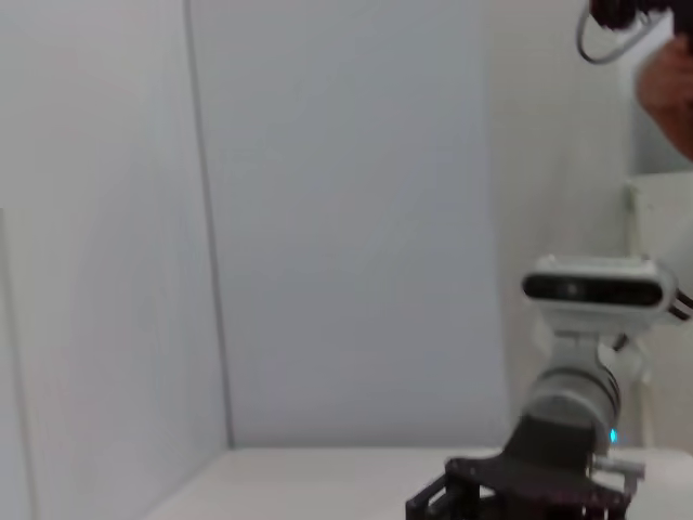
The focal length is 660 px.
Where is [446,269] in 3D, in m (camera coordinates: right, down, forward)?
(0.144, 0.008, 0.886)

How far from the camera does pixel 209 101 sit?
36.78 inches

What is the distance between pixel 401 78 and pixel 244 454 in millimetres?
551

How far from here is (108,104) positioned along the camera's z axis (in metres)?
0.712

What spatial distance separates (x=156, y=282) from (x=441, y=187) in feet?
1.266

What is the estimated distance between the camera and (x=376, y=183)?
896 millimetres

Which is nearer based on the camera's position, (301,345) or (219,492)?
(219,492)

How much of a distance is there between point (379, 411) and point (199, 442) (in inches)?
9.59

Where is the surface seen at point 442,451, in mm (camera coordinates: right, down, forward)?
(132, 242, 852)

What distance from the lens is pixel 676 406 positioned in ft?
5.498

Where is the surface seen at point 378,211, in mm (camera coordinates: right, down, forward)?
(53, -70, 898)

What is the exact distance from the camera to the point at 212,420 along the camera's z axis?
90.3 centimetres

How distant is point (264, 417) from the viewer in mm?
942

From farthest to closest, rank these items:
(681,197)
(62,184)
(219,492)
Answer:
(681,197)
(219,492)
(62,184)

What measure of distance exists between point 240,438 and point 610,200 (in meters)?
1.210

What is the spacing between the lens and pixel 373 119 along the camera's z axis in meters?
0.891

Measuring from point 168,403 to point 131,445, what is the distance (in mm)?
87

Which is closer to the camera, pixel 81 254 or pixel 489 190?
pixel 81 254

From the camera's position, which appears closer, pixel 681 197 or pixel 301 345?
pixel 301 345

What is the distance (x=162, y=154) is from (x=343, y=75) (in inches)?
10.42

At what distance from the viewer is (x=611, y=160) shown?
1711 mm

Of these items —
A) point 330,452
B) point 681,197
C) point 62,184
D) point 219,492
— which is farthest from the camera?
point 681,197

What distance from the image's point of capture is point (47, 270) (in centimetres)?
59.4
